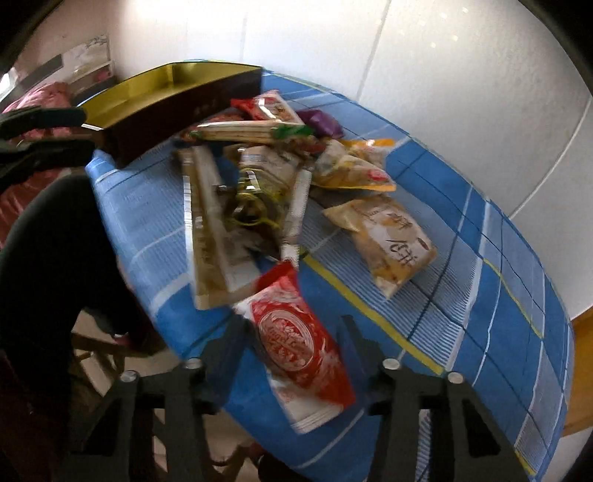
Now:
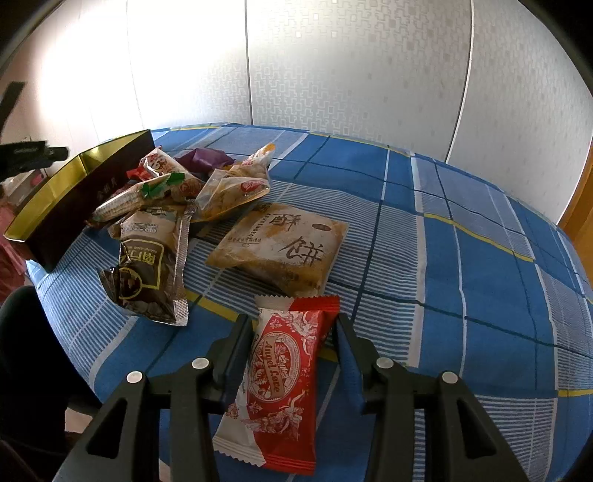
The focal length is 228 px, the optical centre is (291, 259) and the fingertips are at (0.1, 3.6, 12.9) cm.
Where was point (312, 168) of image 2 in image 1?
[411, 175]
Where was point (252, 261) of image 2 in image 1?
[363, 235]
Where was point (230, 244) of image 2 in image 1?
[350, 211]
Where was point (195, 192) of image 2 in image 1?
[312, 152]
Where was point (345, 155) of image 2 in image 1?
[438, 175]
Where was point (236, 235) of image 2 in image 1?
[358, 206]
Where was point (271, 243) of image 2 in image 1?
[382, 231]
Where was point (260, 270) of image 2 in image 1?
[365, 244]
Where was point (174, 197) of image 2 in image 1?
[295, 148]
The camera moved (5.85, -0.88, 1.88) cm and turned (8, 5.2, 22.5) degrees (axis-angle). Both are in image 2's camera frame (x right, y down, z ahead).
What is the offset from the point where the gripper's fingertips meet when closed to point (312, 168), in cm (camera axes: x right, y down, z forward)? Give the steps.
Same point in image 1: (411, 175)
Lens distortion: too large to triangulate
Estimated depth ≈ 25.2 cm
Right of the camera ≈ 2.4 cm
Down from the camera ≈ -10.6 cm
From the fingertips = (right, down, depth) − fingertips = (2.4, -10.6, 25.2) − (0.1, 3.6, 12.9) = (2.3, -14.2, 12.3) cm
Between the fingers? no
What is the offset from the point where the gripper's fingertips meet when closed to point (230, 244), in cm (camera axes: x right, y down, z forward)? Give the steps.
Same point in image 1: (350, 211)
Lens distortion: small
Without the rotation = (350, 211) rotated by (-8, -5.2, -22.5) degrees = (312, 229)
Disparity in x = 312 − 230 = 82 px
Pixels from centre = 312 − 291 = 21 px
Depth = (focal length × move right − pixels from centre × move ahead) ÷ disparity = (228 × 5.85 − 21 × 1.88) ÷ 82 = (1333.8 − 39.48) ÷ 82 = 1294.32 ÷ 82 = 15.8 cm
Right of the camera = (x − centre x) × depth ÷ focal length = (230 − 291) × 15.8 ÷ 228 = -4.2 cm
Down from the camera = (y − centre y) × depth ÷ focal length = (244 − 259) × 15.8 ÷ 228 = -1.0 cm
From the fingertips = (right, down, depth) − fingertips = (-4.2, -1.0, 15.8) − (0.1, 3.6, 12.9) = (-4.3, -4.6, 2.9) cm
Between the fingers? no
